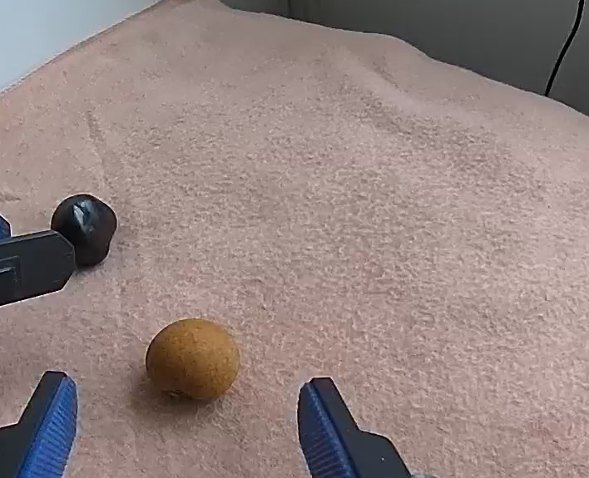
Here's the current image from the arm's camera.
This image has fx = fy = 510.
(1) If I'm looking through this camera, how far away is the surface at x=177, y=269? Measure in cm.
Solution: ~18.1 centimetres.
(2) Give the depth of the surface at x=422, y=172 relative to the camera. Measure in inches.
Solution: ~8.1 inches.
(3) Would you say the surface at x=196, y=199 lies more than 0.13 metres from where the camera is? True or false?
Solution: True.
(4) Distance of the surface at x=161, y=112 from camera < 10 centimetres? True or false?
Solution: False.
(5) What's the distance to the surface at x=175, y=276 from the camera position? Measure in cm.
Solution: ~17.9 centimetres.
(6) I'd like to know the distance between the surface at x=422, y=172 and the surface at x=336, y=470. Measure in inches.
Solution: ~5.6 inches.
